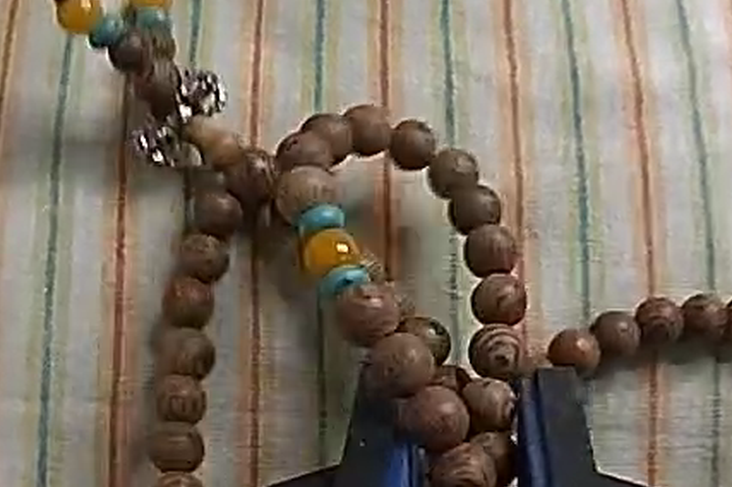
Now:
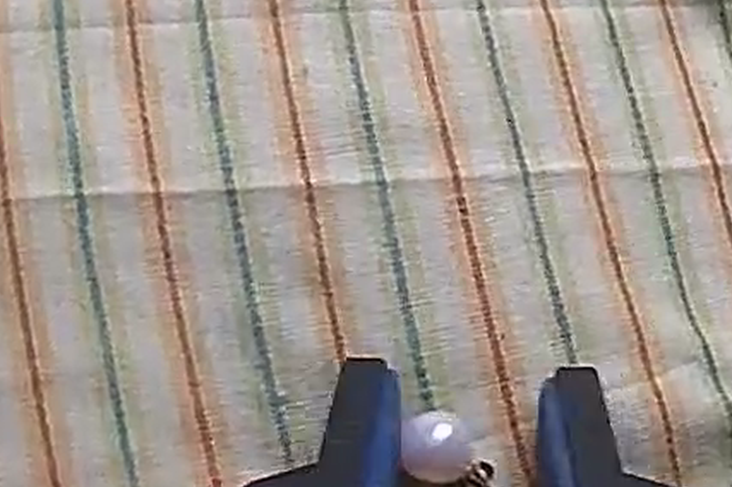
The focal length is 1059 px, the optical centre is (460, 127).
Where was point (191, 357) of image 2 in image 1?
out of view
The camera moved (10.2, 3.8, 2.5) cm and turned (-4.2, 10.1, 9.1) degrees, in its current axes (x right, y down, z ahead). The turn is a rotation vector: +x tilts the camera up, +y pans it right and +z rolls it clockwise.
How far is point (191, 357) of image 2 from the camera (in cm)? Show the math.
Match in image 1: out of view, so can't triangulate
Depth ≈ 11.9 cm
